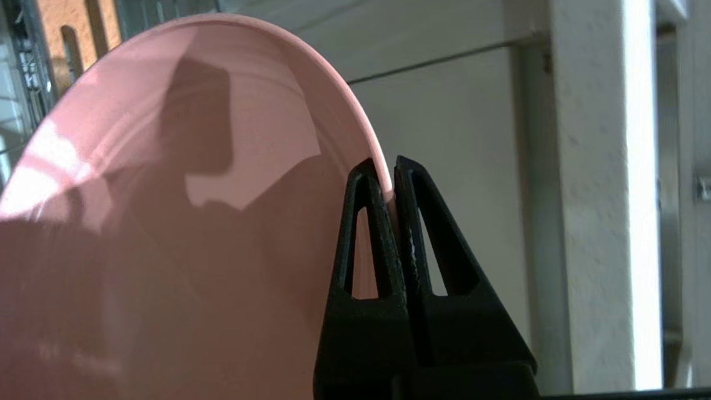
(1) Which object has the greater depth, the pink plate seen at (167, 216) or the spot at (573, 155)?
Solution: spot at (573, 155)
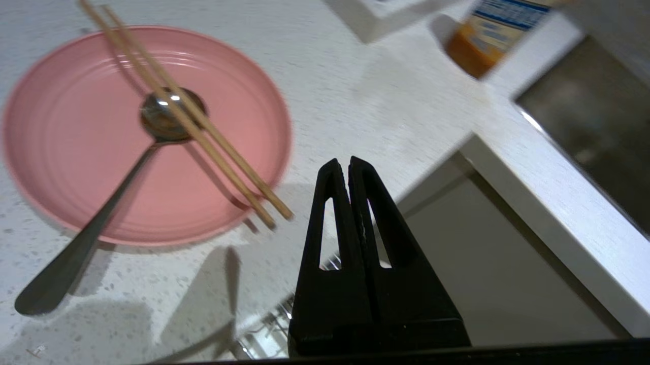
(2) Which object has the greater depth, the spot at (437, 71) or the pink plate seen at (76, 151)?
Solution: spot at (437, 71)
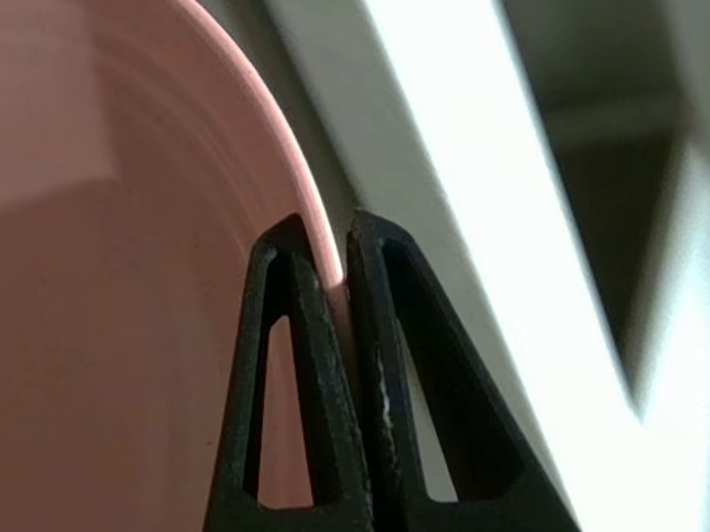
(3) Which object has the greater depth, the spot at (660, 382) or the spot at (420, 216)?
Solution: spot at (660, 382)
